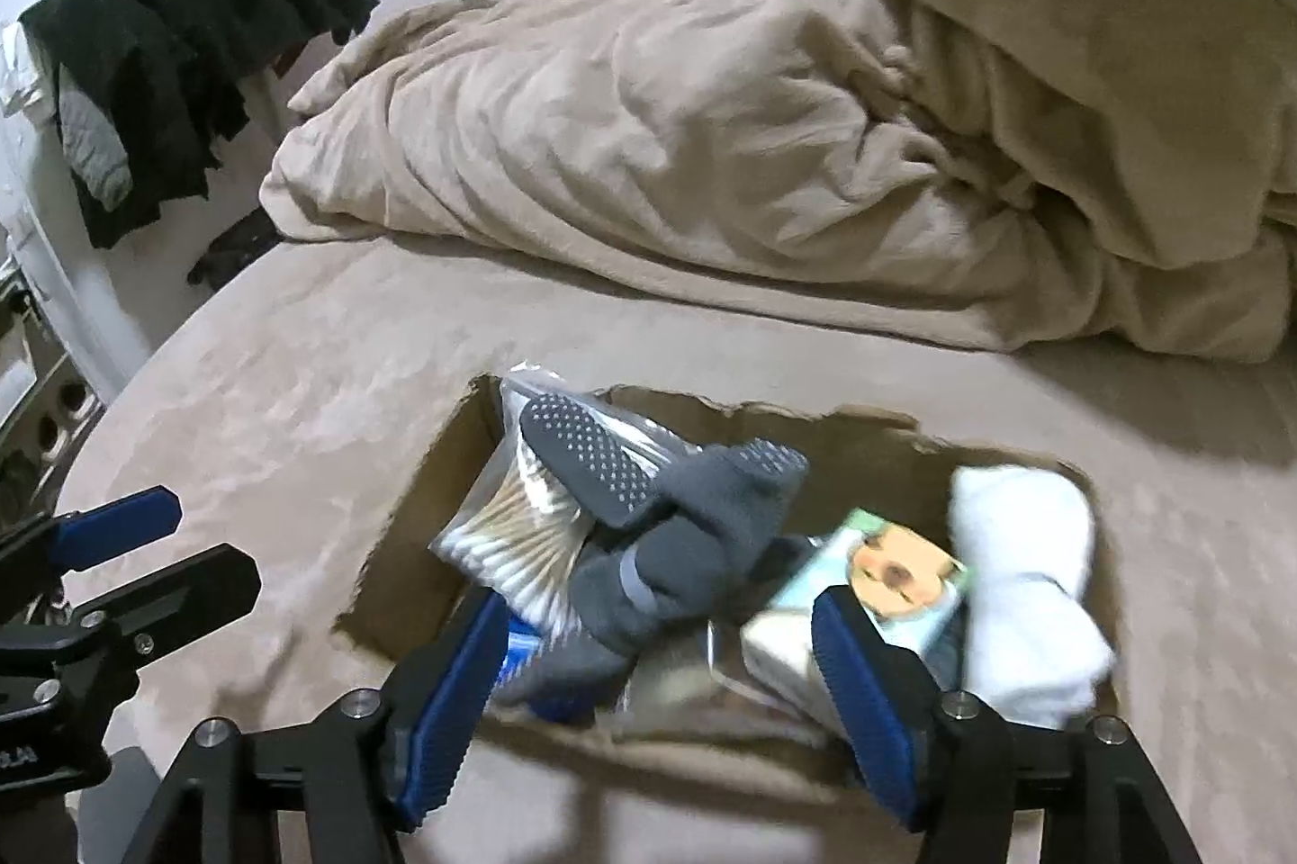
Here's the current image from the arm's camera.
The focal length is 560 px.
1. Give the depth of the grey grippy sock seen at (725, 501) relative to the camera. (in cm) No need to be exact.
15 centimetres from the camera.
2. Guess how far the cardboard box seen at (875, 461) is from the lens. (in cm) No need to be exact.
About 19 centimetres.
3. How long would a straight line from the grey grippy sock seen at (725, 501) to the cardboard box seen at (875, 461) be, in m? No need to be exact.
I get 0.08 metres.
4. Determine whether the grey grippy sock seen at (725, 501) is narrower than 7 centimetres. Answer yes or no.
Yes
